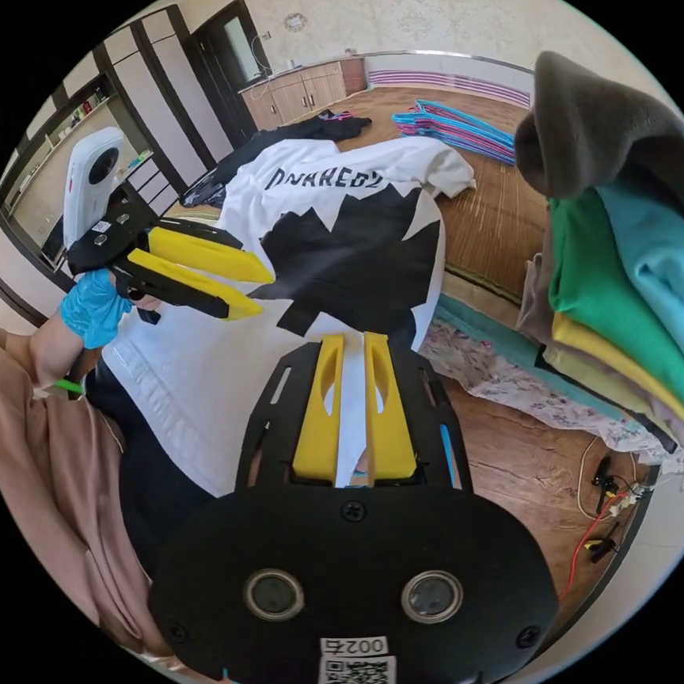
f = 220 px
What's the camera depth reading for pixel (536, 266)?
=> 8.3in
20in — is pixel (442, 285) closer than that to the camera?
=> yep
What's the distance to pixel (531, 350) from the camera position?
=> 9.1in
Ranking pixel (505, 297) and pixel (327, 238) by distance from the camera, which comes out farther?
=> pixel (327, 238)
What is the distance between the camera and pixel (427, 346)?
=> 17.8in
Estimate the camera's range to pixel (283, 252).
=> 12.9in
